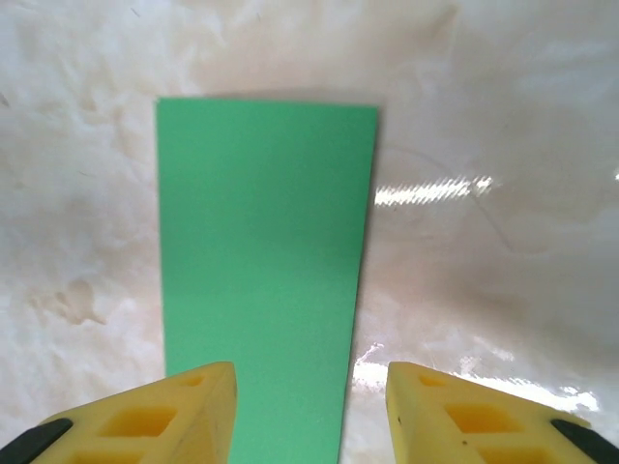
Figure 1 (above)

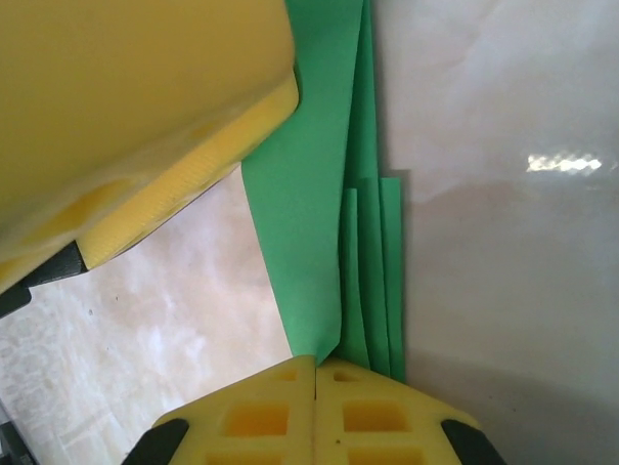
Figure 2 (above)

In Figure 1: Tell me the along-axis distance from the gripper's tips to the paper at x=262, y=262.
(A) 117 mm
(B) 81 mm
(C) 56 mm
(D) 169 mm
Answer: C
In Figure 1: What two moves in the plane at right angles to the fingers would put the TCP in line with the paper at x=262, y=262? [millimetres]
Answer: 18 mm to the left, 1 mm up.
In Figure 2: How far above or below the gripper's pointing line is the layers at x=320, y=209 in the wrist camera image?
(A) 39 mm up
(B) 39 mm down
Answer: A
